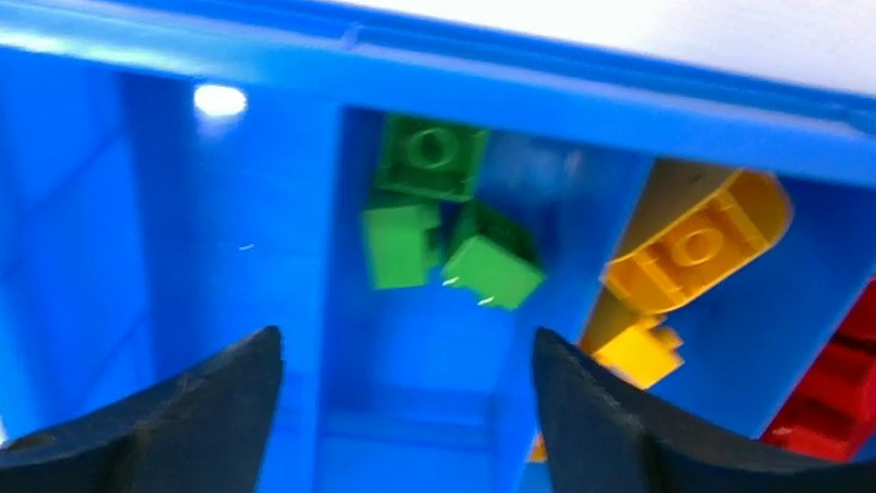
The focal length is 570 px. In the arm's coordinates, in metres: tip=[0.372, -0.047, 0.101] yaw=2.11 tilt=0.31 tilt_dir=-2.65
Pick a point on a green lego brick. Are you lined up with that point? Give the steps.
Green lego brick: at (431, 158)
Going straight down, the gripper lands at: (408, 244)
Gap right in the image ≈ 0.008 m
Gap up in the image ≈ 0.025 m
Image right, in the arm's axes = (cos(yaw), sin(yaw)) = (cos(2.11), sin(2.11)) = (-0.513, 0.858)
Image up, in the arm's axes = (-sin(yaw), cos(yaw)) = (-0.858, -0.513)
Move = gap right · image right + gap up · image up = 0.008 · (-0.513, 0.858) + 0.025 · (-0.858, -0.513) = (-0.026, -0.006) m
New position = tip + move = (0.372, -0.047) + (-0.026, -0.006) = (0.346, -0.053) m
Distance to move = √((-0.026)² + (-0.006)²) = 0.027 m
Lined up (within 0.02 m)? 0.027 ≥ 0.02, so no
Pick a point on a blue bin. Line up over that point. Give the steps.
Blue bin: at (135, 229)
Going straight down, the gripper lands at: (408, 244)
Gap right in the image ≈ -0.109 m
Gap up in the image ≈ -0.008 m (measured in the arm's xy plane; from this camera angle, the point appears above the landing spot)
Image right, in the arm's axes = (cos(yaw), sin(yaw)) = (cos(2.11), sin(2.11)) = (-0.513, 0.858)
Image up, in the arm's axes = (-sin(yaw), cos(yaw)) = (-0.858, -0.513)
Move = gap right · image right + gap up · image up = -0.109 · (-0.513, 0.858) + (-0.008) · (-0.858, -0.513) = (0.063, -0.089) m
New position = tip + move = (0.372, -0.047) + (0.063, -0.089) = (0.435, -0.136) m
Distance to move = √(0.063² + (-0.089)²) = 0.109 m
Lined up to begin with (within 0.02 m)? 0.109 ≥ 0.02, so no
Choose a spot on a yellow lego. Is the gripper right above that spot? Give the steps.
Yellow lego: at (707, 219)
Going straight down, the gripper lands at: (408, 244)
Gap right in the image ≈ 0.096 m
Gap up in the image ≈ 0.012 m
Image right, in the arm's axes = (cos(yaw), sin(yaw)) = (cos(2.11), sin(2.11)) = (-0.513, 0.858)
Image up, in the arm's axes = (-sin(yaw), cos(yaw)) = (-0.858, -0.513)
Move = gap right · image right + gap up · image up = 0.096 · (-0.513, 0.858) + 0.012 · (-0.858, -0.513) = (-0.060, 0.076) m
New position = tip + move = (0.372, -0.047) + (-0.060, 0.076) = (0.312, 0.029) m
Distance to move = √((-0.060)² + 0.076²) = 0.097 m
Lined up (within 0.02 m)? 0.097 ≥ 0.02, so no
